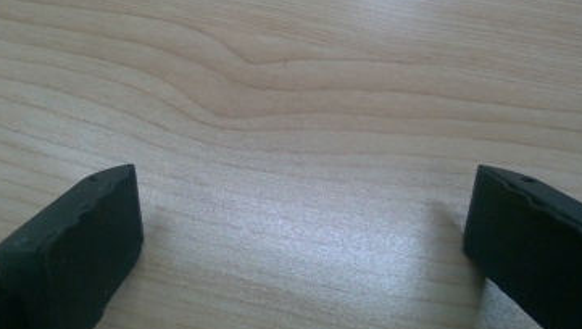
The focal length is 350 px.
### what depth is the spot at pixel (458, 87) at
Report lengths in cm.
~13 cm.

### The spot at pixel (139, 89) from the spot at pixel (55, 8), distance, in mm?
~58 mm.

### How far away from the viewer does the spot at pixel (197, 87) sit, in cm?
~12 cm.

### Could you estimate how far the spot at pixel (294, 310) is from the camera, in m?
~0.09 m.

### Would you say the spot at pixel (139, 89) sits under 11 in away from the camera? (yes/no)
Yes.

